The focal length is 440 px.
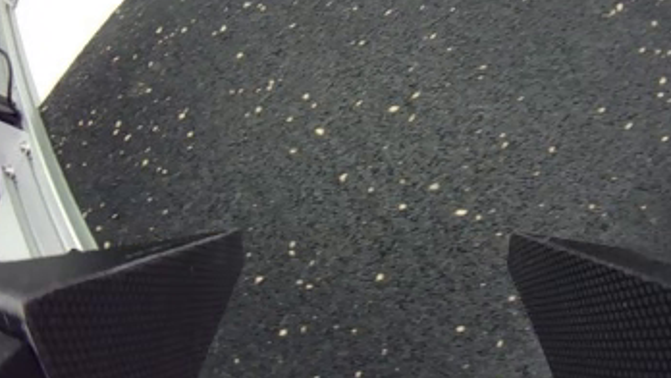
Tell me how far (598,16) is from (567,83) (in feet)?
0.23

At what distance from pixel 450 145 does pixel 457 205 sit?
43 millimetres

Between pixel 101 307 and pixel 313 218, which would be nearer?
pixel 101 307

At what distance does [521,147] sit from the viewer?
0.943 feet

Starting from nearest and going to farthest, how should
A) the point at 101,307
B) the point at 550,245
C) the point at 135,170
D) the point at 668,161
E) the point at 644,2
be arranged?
the point at 101,307 < the point at 550,245 < the point at 668,161 < the point at 644,2 < the point at 135,170

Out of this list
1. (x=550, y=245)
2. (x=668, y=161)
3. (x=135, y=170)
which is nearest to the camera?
(x=550, y=245)

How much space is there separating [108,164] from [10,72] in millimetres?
267

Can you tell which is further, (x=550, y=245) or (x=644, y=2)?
(x=644, y=2)

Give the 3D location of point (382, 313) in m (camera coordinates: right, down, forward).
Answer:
(0.031, 0.088, 0.298)

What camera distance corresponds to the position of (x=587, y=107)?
276 millimetres

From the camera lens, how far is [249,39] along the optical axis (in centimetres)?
37.4

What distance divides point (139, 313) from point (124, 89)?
41.2 cm

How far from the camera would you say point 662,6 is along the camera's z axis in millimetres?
265

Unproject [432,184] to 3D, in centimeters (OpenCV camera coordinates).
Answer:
(6.8, -0.3, 30.3)

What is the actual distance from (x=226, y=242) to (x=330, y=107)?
0.25 metres

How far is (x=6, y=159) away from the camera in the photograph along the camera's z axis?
0.42m

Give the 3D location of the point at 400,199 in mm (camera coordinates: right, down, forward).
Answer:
(45, 8, 308)

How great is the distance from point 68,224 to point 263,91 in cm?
23.9

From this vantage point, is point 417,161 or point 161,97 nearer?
point 417,161

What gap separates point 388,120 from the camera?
321 mm

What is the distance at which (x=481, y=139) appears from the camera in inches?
11.70

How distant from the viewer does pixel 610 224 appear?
0.26m

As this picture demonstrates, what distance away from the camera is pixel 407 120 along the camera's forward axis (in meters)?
0.32
